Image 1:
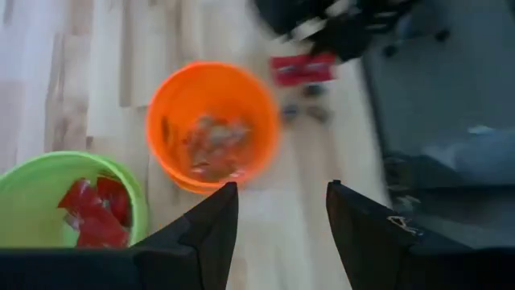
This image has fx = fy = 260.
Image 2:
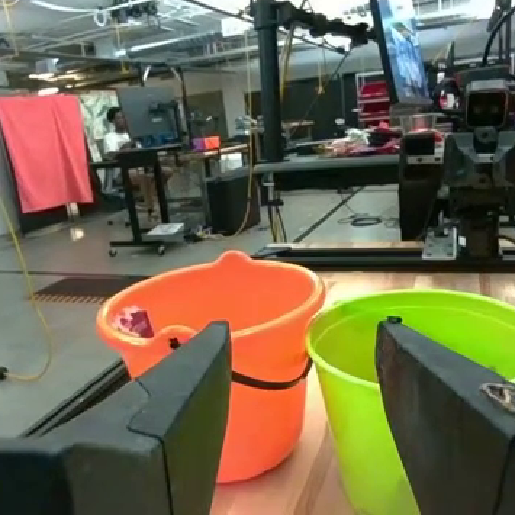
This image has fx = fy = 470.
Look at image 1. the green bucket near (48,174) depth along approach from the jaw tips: 16 centimeters
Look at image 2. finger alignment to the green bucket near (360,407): Right 4 centimeters, down 11 centimeters
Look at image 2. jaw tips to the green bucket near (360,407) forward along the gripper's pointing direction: 12 centimeters
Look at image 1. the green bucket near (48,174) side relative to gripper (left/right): Left
